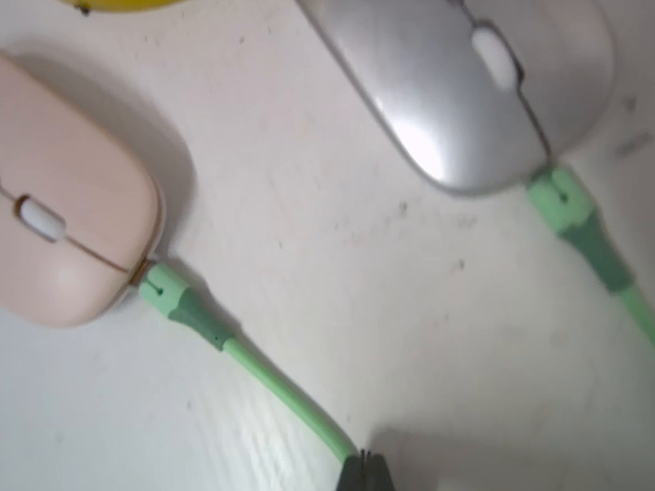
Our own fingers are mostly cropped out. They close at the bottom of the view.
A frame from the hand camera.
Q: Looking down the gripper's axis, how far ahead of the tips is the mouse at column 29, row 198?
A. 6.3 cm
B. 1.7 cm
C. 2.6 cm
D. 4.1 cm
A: D
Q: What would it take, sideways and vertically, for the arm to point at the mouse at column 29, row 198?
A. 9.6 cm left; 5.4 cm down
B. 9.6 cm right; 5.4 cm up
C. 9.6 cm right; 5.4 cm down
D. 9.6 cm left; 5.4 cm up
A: D
